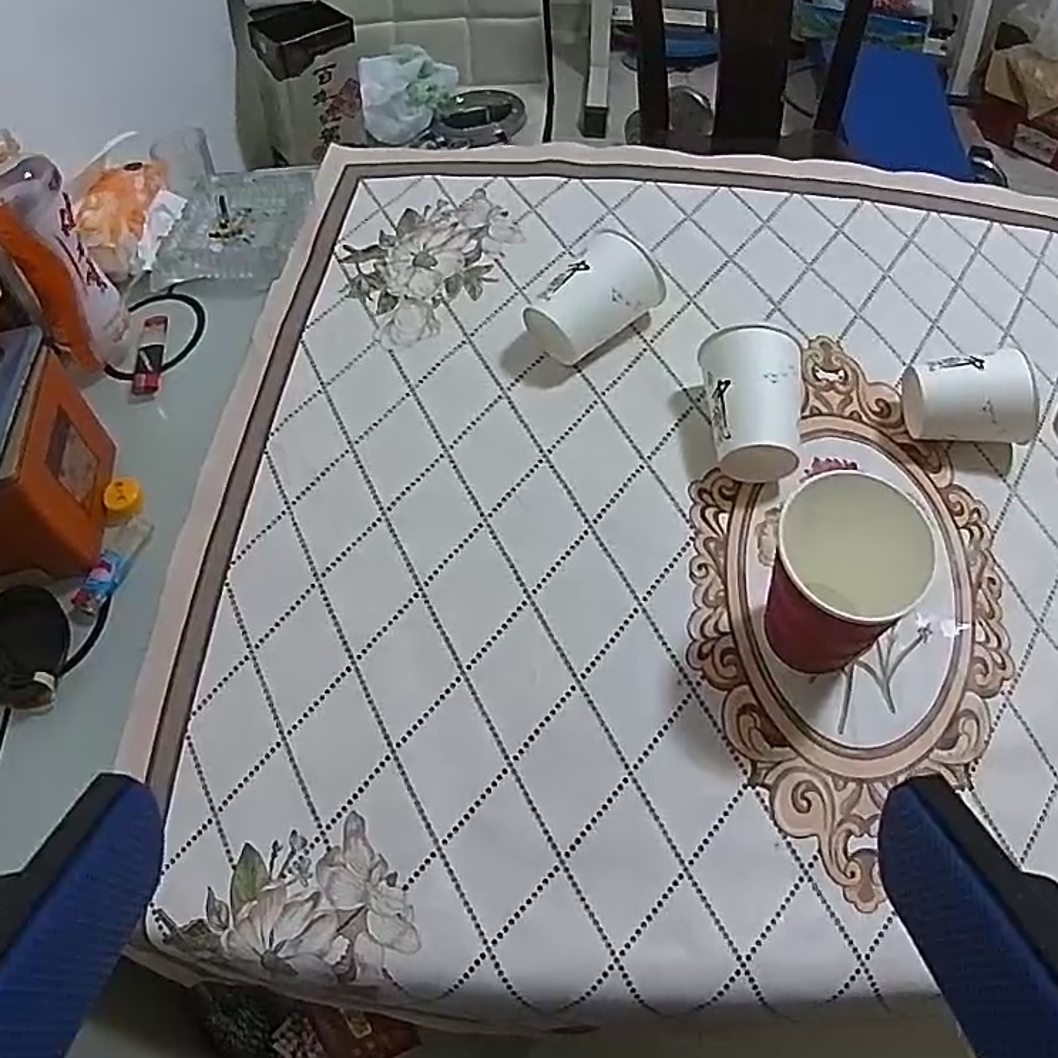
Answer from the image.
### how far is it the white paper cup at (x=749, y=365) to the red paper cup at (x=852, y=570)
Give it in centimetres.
~18.1 cm

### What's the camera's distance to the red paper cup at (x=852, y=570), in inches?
~16.5 in

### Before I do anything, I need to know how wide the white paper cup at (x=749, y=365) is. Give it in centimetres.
~6.5 cm

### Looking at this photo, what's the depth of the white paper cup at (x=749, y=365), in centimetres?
~54.6 cm

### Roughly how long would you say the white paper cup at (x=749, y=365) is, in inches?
~4.1 in

